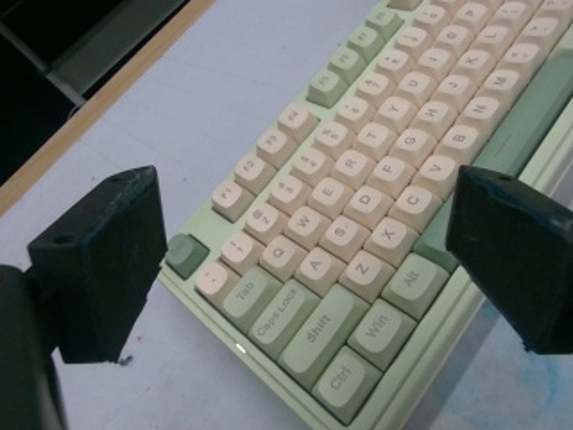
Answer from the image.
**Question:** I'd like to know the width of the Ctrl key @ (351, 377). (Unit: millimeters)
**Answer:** 17 mm.

